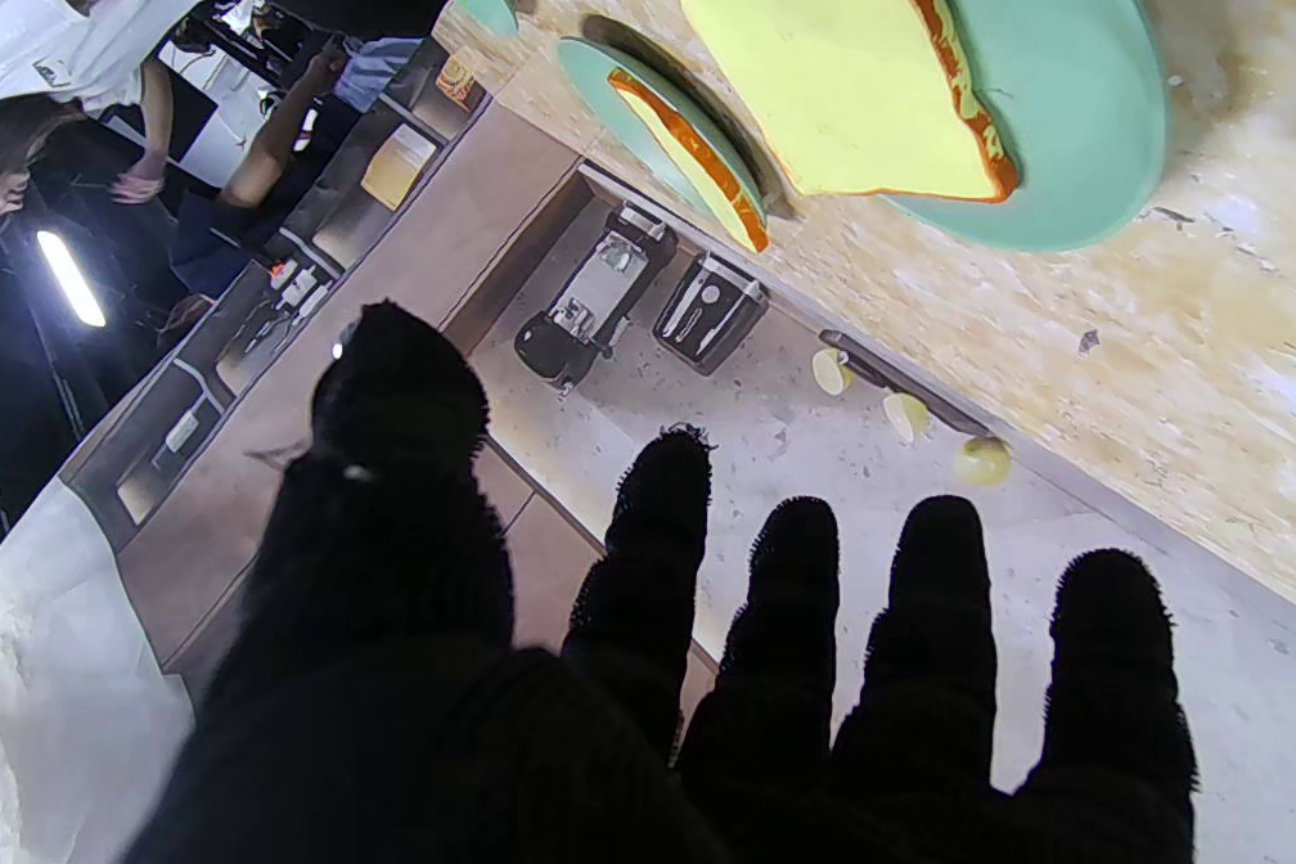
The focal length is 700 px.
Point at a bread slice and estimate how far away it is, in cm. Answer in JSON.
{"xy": [720, 190], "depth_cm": 43.1}
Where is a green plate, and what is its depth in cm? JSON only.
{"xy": [1052, 19], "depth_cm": 16.2}
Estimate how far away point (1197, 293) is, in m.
0.239
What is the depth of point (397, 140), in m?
0.934
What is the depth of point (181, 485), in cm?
86.1
